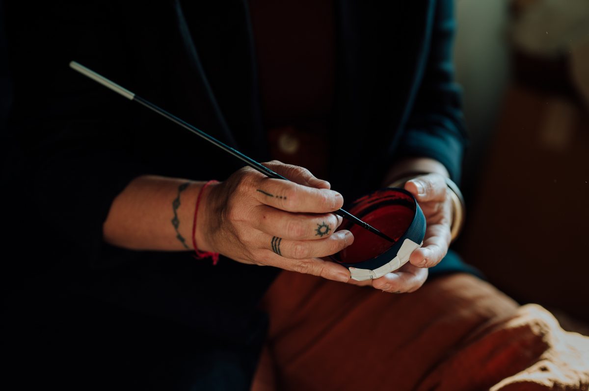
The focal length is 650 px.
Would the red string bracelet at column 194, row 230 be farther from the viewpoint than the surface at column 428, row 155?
No.
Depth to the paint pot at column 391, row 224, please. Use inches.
20.0 in.
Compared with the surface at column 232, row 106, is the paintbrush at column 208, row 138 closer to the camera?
Yes.
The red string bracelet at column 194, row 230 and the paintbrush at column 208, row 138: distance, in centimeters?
9.6 cm.
